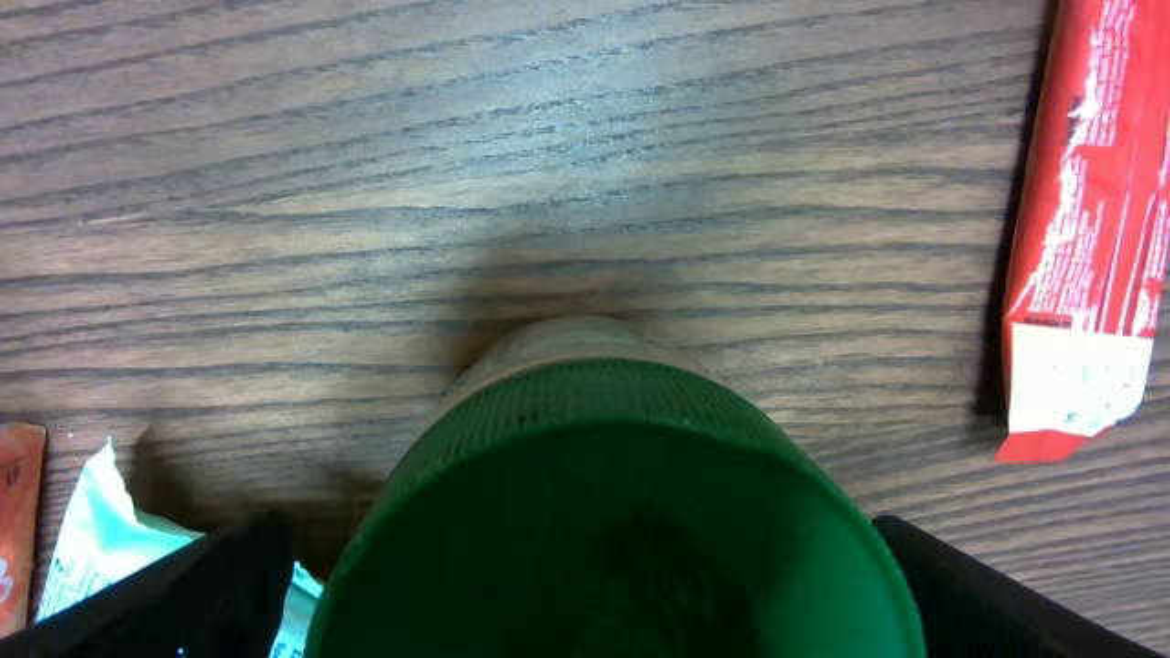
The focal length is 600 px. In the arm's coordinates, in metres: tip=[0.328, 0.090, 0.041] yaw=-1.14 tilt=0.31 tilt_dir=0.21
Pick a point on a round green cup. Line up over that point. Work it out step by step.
Round green cup: pixel (607, 520)
Spot straight below the gripper: (565, 446)
Error right in the picture ≈ 0.000 m
Error up in the picture ≈ 0.021 m (as if seen from straight overhead; perspective puts the point's pixel below the landing spot)
Picture right, in the arm's axes = (cos(yaw), sin(yaw)) = (cos(-1.14), sin(-1.14)) = (0.418, -0.909)
Picture up, in the arm's axes = (-sin(yaw), cos(yaw)) = (0.909, 0.418)
Move = error right × picture right + error up × picture up = 0.000 × (0.418, -0.909) + 0.021 × (0.909, 0.418) = (0.019, 0.009) m
Goal = tip + move = (0.328, 0.090) + (0.019, 0.009) = (0.347, 0.099) m
Length of the move = √(0.019² + 0.009²) = 0.021 m
Lined up before the move (within 0.02 m)? 0.021 ≥ 0.02, so no
